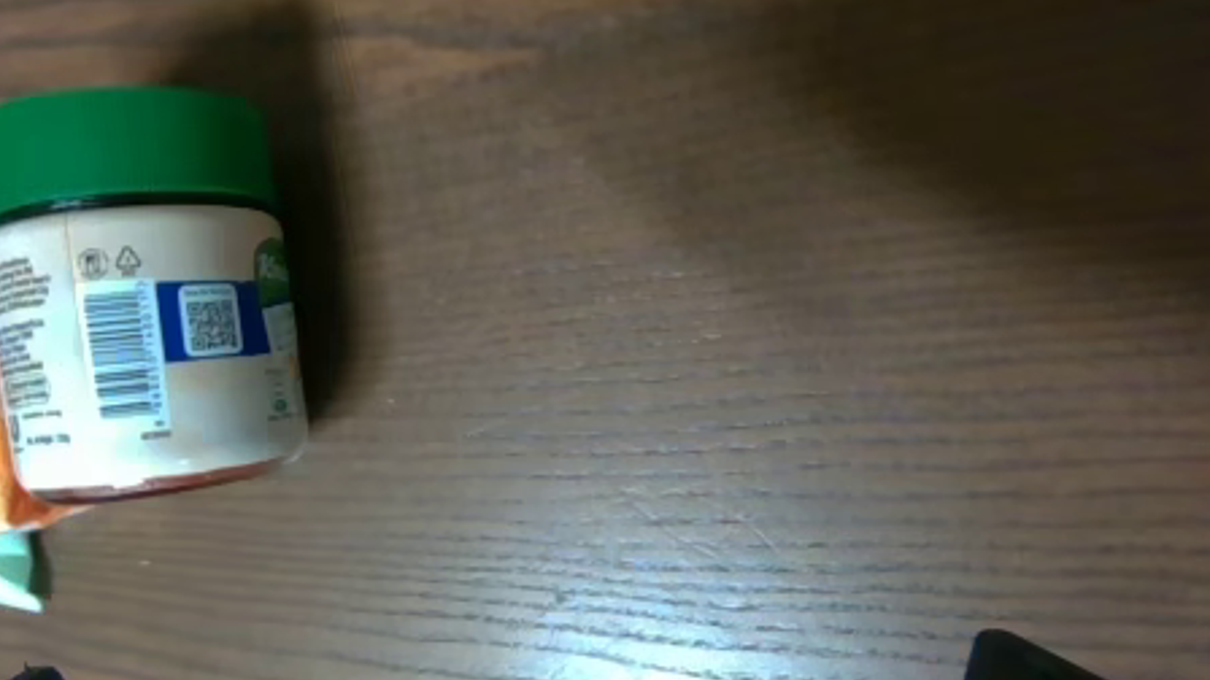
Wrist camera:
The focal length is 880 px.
Before I go further, how long is the barcode @ (117, 311)?
(A) 53 mm
(B) 76 mm
(C) 37 mm
(D) 26 mm
Answer: (D) 26 mm
Range to the barcode @ (117, 311)?
(A) 177 mm
(B) 278 mm
Answer: (A) 177 mm
Looking at the picture, what's the actual width of the barcode @ (117, 311)?
(A) 89 mm
(B) 46 mm
(C) 24 mm
(D) 13 mm
Answer: (D) 13 mm
